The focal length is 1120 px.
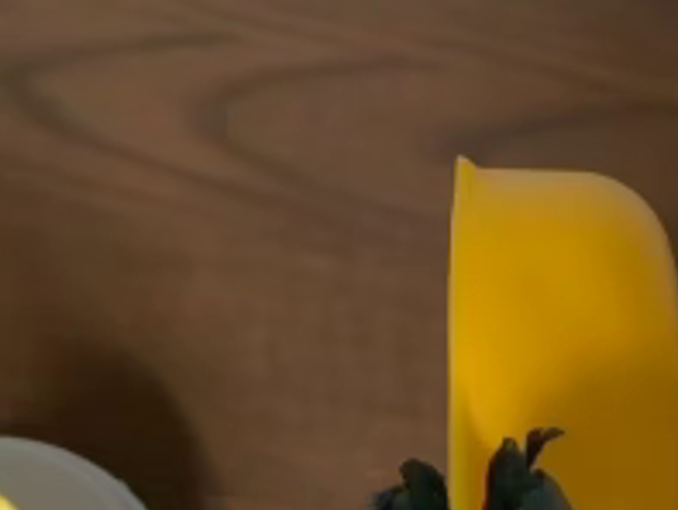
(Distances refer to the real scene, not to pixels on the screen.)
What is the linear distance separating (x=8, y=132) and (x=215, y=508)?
7.31 inches

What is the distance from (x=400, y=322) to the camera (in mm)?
432

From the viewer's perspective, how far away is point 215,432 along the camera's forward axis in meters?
0.417

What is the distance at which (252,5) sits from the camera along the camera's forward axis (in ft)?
1.651

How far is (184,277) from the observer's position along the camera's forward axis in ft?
1.463

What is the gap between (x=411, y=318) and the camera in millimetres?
432

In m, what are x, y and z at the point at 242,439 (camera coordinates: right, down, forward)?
(-0.034, 0.066, 0.415)

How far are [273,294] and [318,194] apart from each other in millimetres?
47

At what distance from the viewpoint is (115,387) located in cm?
42.7

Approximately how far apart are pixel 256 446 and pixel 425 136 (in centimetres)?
14.6

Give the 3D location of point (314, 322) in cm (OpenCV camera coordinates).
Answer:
(-0.8, 2.5, 43.4)

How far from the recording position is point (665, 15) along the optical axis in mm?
490

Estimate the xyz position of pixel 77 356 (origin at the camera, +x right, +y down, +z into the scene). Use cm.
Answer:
(-9.7, 3.7, 43.4)

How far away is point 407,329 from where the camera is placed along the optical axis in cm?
43.1

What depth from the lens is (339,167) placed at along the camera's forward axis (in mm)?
464
